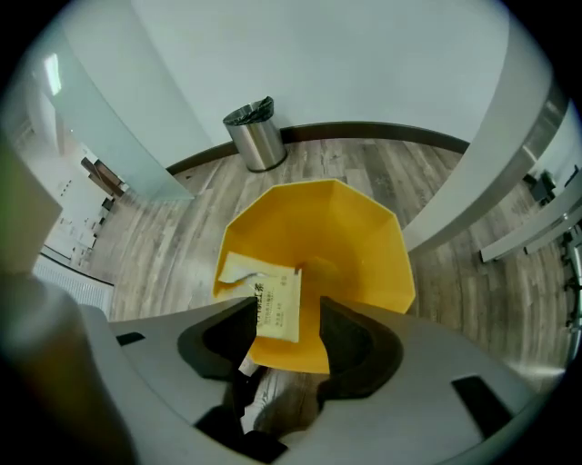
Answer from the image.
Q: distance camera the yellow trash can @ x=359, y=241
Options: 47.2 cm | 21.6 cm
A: 21.6 cm
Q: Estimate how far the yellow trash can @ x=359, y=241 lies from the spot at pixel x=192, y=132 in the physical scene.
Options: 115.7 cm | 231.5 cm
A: 115.7 cm
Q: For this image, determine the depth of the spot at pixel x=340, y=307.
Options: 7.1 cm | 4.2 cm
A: 7.1 cm
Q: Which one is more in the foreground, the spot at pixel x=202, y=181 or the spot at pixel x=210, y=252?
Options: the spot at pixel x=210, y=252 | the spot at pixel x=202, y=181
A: the spot at pixel x=210, y=252
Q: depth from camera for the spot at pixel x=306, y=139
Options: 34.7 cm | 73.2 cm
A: 73.2 cm
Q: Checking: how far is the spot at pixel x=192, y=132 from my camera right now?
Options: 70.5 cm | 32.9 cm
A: 70.5 cm
